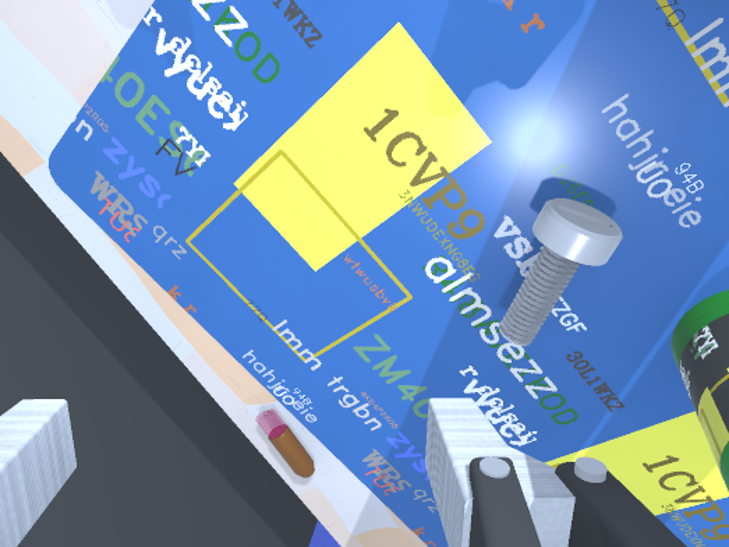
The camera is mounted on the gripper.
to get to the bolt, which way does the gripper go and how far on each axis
Right: 0.104 m / up: 0.007 m / forward: 0.102 m
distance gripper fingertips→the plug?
0.221 m
